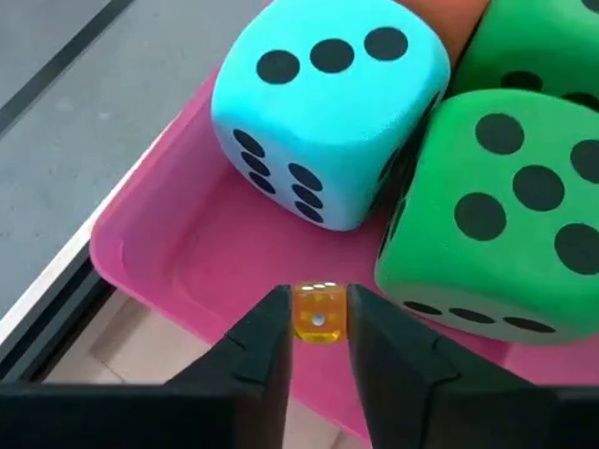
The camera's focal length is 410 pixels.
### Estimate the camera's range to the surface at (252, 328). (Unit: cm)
From the look of it, the surface at (252, 328) is 7.7 centimetres from the camera.

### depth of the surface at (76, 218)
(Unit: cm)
The surface at (76, 218) appears at a camera distance of 113.8 centimetres.

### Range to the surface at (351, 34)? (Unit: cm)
The distance between the lens and the surface at (351, 34) is 15.9 centimetres.

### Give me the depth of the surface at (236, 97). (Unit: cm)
In this image, the depth of the surface at (236, 97) is roughly 15.6 centimetres.

